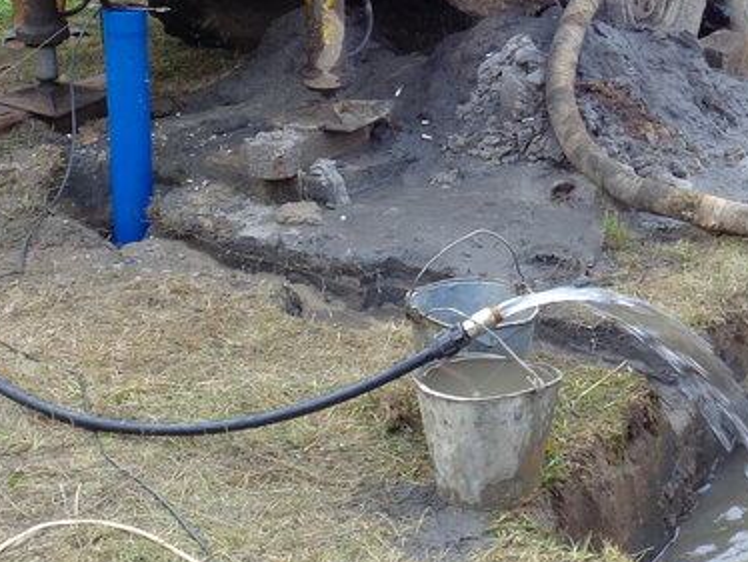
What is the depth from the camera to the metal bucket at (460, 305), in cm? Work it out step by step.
Edges: (405, 309), (536, 320)
True size across the line of sight: about 35.8 cm
Size in the image = sqrt((536 - 405)^2 + (320 - 309)^2) = 131 px
Focal length: about 1480 px
Distance = focal length * true size / size in the image = 1480 * 35.8 / 131 = 404.5 cm
